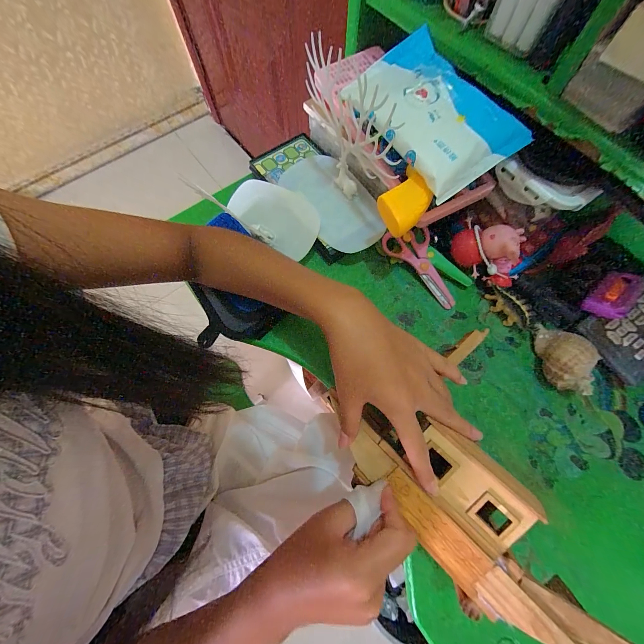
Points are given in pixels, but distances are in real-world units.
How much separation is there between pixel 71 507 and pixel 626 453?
0.522 meters

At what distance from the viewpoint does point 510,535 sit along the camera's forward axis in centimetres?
20.5

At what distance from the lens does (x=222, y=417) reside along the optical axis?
0.433 metres

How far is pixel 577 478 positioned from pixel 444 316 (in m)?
0.212

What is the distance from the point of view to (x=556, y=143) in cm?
25.7

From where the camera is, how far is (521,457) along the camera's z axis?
11.50 inches

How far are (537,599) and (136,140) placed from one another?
185.2 cm

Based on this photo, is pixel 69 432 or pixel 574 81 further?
pixel 574 81

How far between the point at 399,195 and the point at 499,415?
0.869 ft

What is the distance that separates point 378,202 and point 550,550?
388 mm

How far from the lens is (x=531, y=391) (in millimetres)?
315

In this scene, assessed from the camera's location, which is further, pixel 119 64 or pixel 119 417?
pixel 119 64

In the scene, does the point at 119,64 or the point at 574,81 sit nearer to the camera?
the point at 574,81

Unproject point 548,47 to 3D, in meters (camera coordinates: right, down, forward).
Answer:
(0.203, -0.246, 0.246)

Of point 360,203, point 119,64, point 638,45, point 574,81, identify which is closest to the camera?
point 638,45

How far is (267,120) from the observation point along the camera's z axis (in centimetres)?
109.4

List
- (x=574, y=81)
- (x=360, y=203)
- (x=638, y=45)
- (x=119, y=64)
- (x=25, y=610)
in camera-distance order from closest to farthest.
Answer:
1. (x=25, y=610)
2. (x=638, y=45)
3. (x=574, y=81)
4. (x=360, y=203)
5. (x=119, y=64)

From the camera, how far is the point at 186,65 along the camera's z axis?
1.248 metres

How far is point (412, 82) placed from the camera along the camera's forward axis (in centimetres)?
27.1

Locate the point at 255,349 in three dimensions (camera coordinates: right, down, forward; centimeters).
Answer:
(-23.3, 9.8, 96.4)

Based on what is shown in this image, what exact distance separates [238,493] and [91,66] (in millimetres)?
1632

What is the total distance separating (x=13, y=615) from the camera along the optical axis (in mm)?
155

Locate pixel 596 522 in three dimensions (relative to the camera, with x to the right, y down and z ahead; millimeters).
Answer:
(279, 203, 277)
